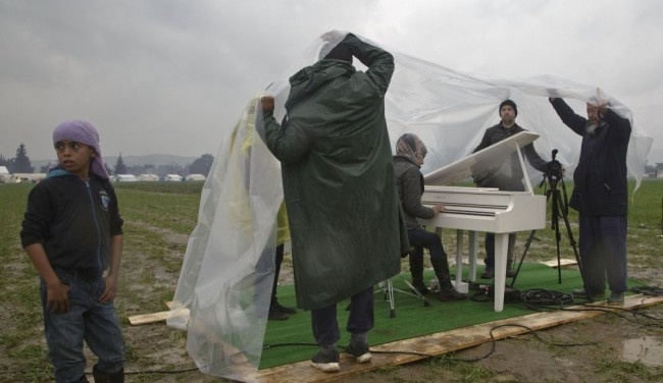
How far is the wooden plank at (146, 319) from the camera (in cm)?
441.8
